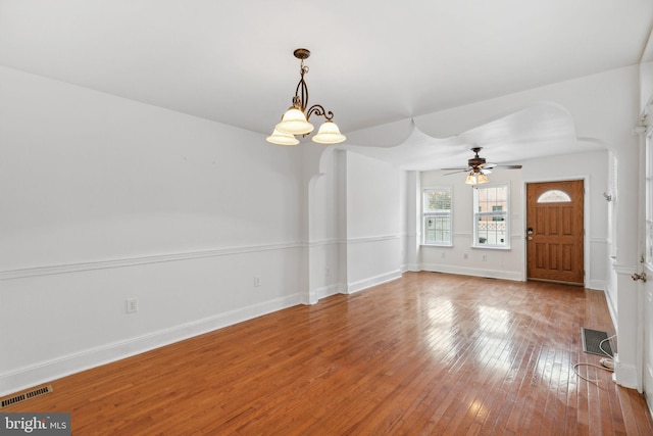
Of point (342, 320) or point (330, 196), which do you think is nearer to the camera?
point (342, 320)

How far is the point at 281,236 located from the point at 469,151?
147 inches

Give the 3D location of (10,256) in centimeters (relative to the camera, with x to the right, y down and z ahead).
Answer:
(-256, 31, 256)

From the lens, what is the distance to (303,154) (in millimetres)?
5008

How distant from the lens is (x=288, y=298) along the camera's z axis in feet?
15.9

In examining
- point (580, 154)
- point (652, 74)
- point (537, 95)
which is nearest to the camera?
point (652, 74)

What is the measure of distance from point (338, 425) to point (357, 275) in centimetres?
379

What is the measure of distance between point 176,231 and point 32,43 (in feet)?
6.47

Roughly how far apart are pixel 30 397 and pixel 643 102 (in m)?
5.23

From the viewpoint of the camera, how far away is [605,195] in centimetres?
553

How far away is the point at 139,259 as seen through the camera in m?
3.28

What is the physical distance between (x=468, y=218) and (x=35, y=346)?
24.9ft

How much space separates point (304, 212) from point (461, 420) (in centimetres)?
345

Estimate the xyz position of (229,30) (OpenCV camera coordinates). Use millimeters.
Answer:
(-637, -1228, 2066)

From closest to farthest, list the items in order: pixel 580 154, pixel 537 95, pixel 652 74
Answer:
pixel 652 74, pixel 537 95, pixel 580 154

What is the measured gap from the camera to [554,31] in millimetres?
2115

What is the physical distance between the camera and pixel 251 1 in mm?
1797

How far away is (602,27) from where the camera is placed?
2.08m

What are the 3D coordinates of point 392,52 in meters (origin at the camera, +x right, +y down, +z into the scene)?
(0.49, -1.23, 2.36)

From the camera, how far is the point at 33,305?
266cm

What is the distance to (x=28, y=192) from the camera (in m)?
2.63

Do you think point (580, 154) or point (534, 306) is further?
point (580, 154)

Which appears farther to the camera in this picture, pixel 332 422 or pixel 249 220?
pixel 249 220
